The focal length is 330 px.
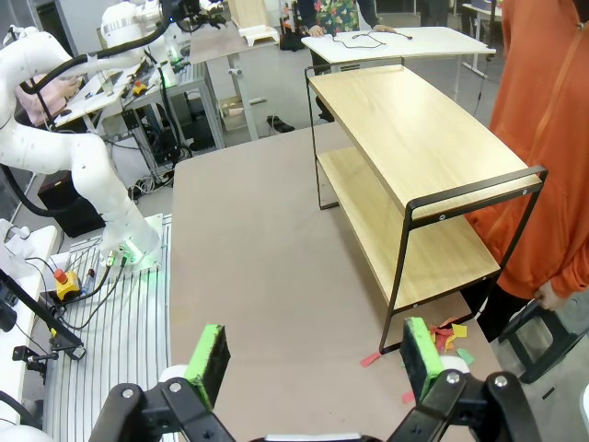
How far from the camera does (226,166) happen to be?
39.95 inches

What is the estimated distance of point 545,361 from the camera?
3.258 ft

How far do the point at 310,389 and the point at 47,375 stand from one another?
0.790 m

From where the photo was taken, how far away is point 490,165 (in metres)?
0.357

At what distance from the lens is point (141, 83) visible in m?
2.111

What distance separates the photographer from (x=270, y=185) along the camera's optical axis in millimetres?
917

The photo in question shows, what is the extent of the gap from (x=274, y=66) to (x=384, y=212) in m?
3.796

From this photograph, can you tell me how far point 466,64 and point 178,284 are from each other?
415.9cm

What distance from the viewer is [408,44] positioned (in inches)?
66.02

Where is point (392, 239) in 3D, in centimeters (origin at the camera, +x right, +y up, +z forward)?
(16.1, -1.9, 52.7)

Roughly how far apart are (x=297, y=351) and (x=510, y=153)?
19.00 inches

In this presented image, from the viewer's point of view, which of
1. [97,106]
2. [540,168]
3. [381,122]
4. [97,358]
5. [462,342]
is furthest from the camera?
[97,106]

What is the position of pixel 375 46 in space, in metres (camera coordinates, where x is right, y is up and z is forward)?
(0.468, 1.042, 1.666)

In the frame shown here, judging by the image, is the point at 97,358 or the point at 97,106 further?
the point at 97,106

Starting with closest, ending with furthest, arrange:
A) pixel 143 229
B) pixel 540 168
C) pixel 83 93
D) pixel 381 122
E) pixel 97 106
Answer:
pixel 540 168 < pixel 381 122 < pixel 143 229 < pixel 97 106 < pixel 83 93

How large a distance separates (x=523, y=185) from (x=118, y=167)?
2.675 m

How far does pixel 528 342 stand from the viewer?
121.8 centimetres

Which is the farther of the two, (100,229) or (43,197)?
(100,229)

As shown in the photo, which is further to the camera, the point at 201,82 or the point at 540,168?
the point at 201,82

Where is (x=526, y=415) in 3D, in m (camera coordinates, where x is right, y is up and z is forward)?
(0.067, -0.054, 0.068)

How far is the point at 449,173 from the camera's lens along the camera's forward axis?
35.3cm

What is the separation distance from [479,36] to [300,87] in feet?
7.470

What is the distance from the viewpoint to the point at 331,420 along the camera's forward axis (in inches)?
19.18
